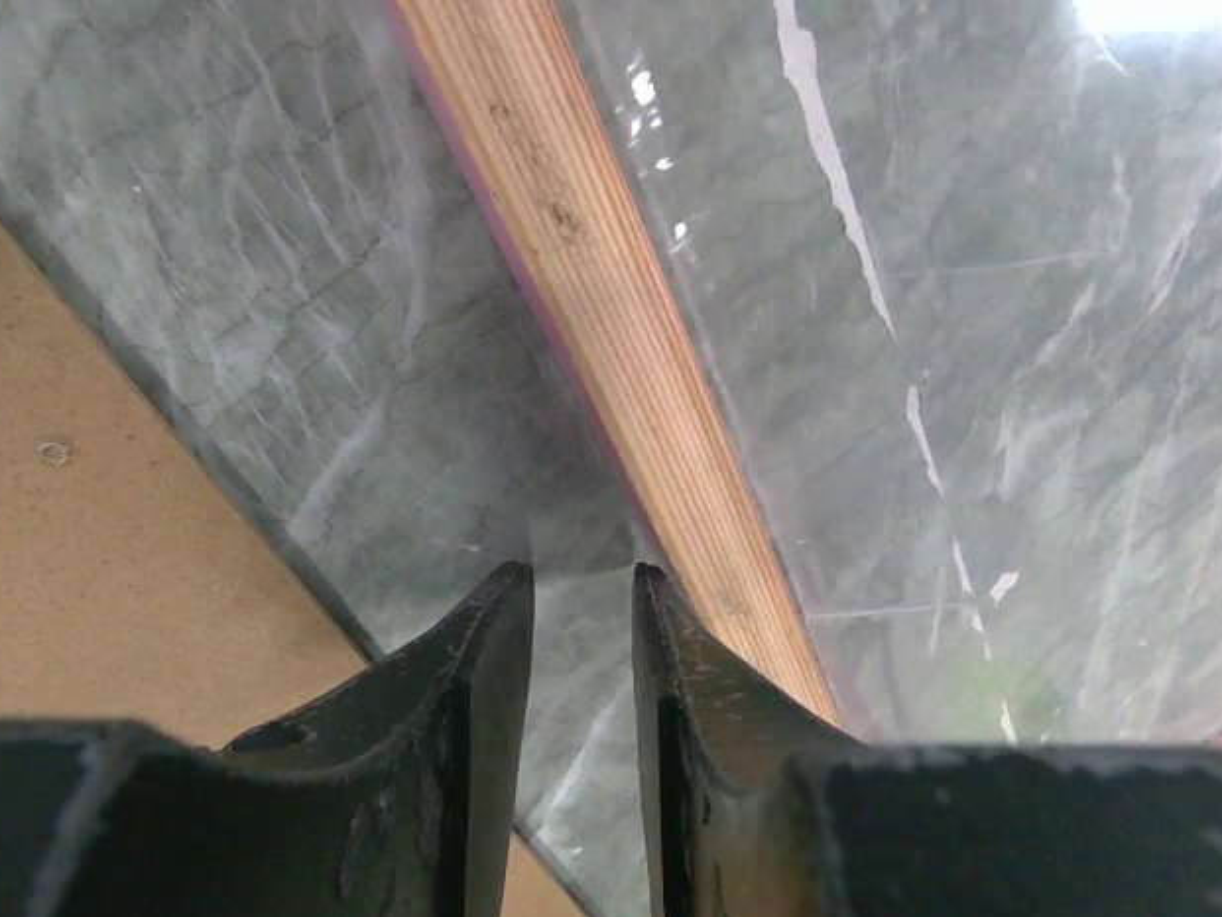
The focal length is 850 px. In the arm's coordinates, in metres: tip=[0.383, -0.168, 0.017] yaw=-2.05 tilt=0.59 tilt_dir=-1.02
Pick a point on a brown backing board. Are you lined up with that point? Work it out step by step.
Brown backing board: pixel (16, 585)
Going straight down, the gripper lands at: (569, 562)
Error right in the picture: about -0.084 m
Error up in the picture: about 0.012 m (as if seen from straight overhead; perspective puts the point's pixel below the landing spot)
Picture right, in the arm's axes = (cos(yaw), sin(yaw)) = (cos(-2.05), sin(-2.05)) = (-0.461, -0.887)
Picture up, in the arm's axes = (-sin(yaw), cos(yaw)) = (0.887, -0.461)
Move = error right * picture right + error up * picture up = -0.084 * (-0.461, -0.887) + 0.012 * (0.887, -0.461) = (0.049, 0.069) m
Target = tip + move = (0.383, -0.168) + (0.049, 0.069) = (0.432, -0.099) m
Distance to move = sqrt(0.049^2 + 0.069^2) = 0.085 m
Lined up (within 0.02 m)? 0.085 >= 0.02, so no
